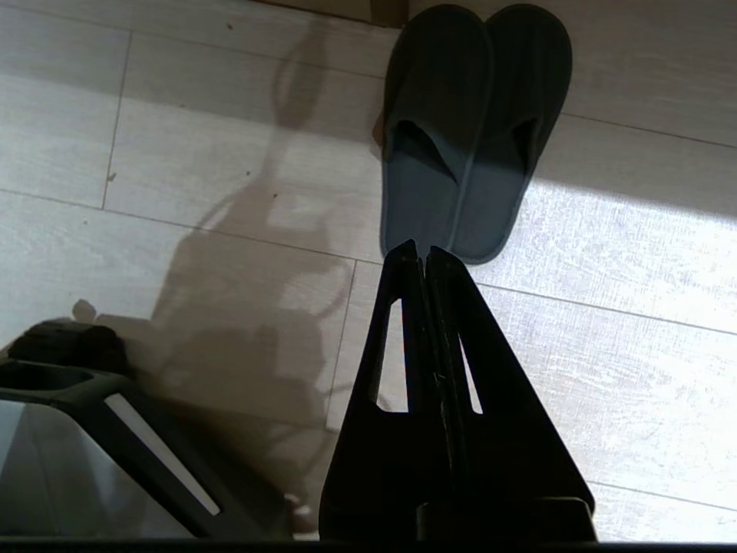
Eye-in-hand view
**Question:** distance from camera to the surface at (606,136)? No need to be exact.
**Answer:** about 52 centimetres

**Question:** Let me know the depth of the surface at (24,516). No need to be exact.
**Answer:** about 32 centimetres

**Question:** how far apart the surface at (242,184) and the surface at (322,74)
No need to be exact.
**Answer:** about 15 centimetres

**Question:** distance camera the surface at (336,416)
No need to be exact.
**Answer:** about 56 centimetres

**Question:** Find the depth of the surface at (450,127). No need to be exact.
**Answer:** about 47 centimetres

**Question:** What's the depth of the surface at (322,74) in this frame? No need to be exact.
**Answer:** about 53 centimetres

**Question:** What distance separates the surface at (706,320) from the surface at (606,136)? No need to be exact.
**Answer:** about 23 centimetres

